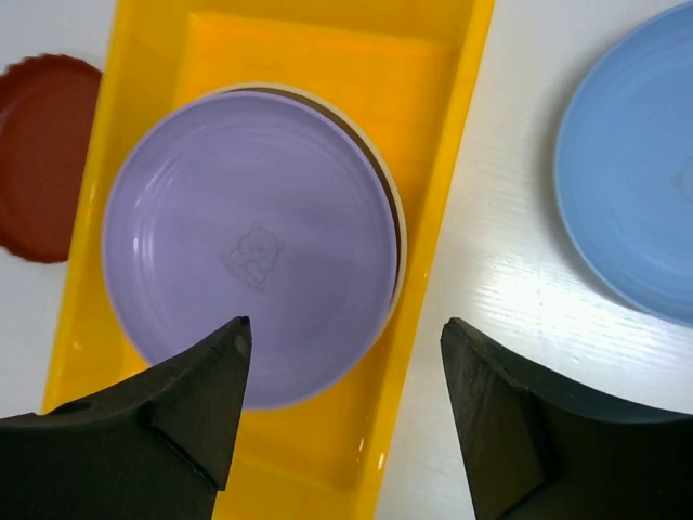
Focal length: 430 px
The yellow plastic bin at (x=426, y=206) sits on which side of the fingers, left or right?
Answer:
right
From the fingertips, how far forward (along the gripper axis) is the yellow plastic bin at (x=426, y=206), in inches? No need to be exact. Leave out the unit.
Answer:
4
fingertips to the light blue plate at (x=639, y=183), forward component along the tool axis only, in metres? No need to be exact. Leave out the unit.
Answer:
0.14
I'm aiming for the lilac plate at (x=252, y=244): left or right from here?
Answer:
left
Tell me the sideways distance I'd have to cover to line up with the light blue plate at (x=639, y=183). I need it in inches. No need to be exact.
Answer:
8 right
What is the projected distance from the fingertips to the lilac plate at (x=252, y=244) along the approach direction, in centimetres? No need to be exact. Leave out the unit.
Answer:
11
